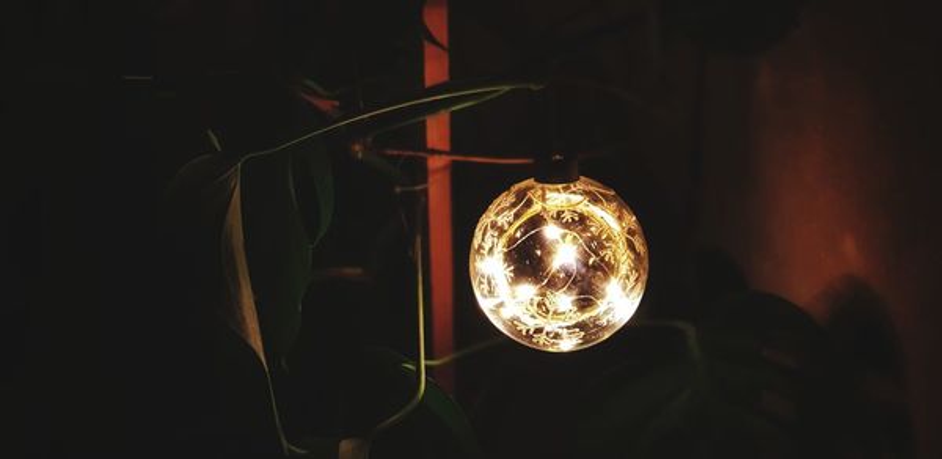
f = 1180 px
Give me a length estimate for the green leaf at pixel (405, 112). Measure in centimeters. It comes to about 17 centimeters.
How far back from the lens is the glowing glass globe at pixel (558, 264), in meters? Looks like 0.64 meters.
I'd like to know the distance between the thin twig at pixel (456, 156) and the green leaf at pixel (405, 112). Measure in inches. About 3 inches apart.
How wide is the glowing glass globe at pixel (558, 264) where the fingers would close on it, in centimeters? roughly 10 centimeters
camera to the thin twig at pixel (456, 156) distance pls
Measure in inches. Its depth is about 28 inches.
